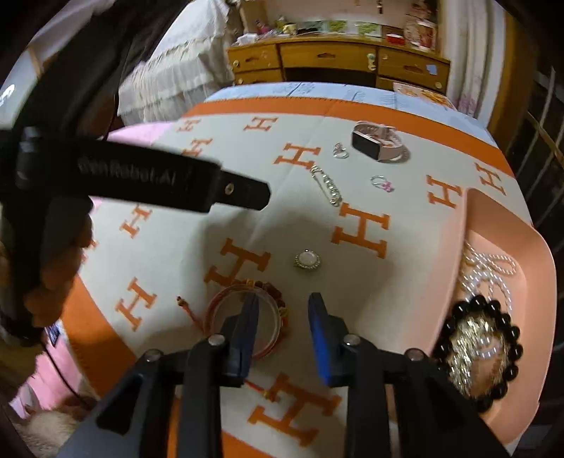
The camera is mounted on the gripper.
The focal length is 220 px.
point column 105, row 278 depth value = 19.5cm.
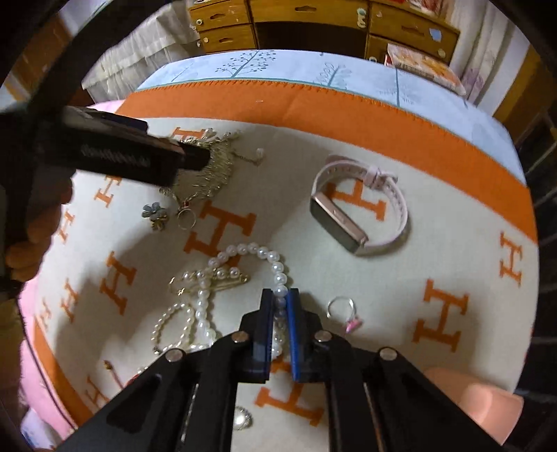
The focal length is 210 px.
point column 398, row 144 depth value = 15.5cm.
